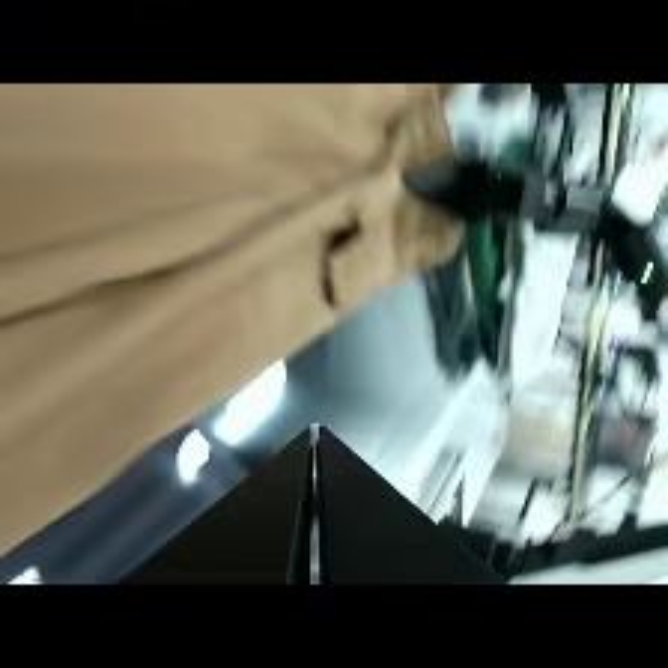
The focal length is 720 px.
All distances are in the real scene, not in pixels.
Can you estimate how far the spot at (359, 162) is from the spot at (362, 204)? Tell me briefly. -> Just about 3.1cm.
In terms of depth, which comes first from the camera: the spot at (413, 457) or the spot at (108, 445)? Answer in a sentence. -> The spot at (108, 445) is in front.
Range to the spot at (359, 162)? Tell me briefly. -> About 52.1cm from the camera.
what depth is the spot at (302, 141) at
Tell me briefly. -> Looks like 44.1cm.
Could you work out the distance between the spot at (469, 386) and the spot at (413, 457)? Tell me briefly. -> Somewhere around 23.0cm.
